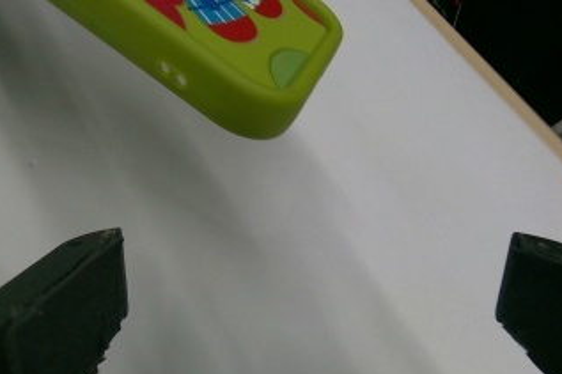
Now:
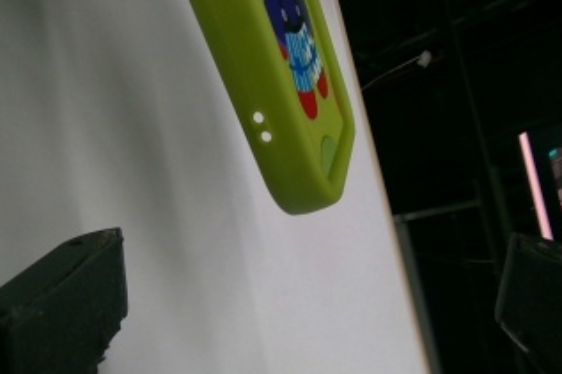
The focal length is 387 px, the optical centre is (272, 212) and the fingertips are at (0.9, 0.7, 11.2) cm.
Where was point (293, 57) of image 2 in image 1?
[196, 1]
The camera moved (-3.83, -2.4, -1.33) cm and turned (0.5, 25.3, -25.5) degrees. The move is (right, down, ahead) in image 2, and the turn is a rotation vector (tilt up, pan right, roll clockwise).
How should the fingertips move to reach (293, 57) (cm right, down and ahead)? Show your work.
In image 1: (196, 1)
Lens distortion: small
Corrected for the turn = (196, 1) rotated by (-0.5, -25.3, 25.5) degrees = (119, -79)
Shift in x = 119 - 293 = -174 px
Pixels from centre = 119 - 272 = -153 px
Depth = (focal length * move right - pixels from centre * move ahead) / shift = (387 * (-3.83) - (-153) * (-1.33)) / (-174) = (-1482.21 - 203.49) / (-174) = -1685.7 / (-174) = 9.7 cm
Right of the camera = (x - centre x) * depth / focal length = (293 - 272) * 9.7 / 387 = 0.5 cm
Down from the camera = (y - centre y) * depth / focal length = (57 - 212) * 9.7 / 387 = -3.9 cm
From the fingertips = (right, down, depth) - fingertips = (0.5, -3.9, 9.7) - (0.9, 0.7, 11.2) = (-0.4, -4.6, -1.5) cm
Between the fingers? no
